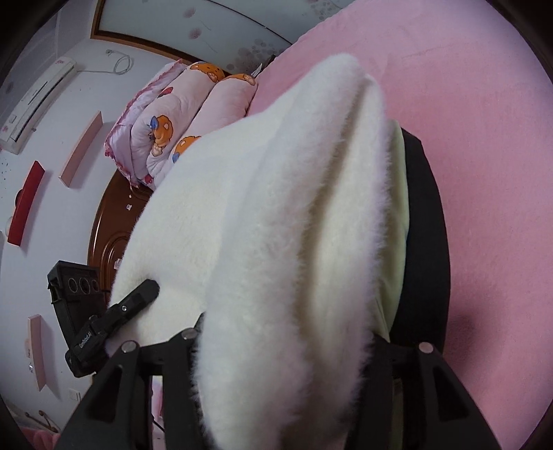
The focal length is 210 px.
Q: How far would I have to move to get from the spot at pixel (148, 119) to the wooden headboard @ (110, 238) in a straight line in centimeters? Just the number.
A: 63.2
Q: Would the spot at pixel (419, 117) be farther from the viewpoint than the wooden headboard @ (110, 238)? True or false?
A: false
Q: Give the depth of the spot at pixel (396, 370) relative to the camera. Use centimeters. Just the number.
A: 6.3
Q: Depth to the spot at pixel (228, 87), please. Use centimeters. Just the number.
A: 73.3
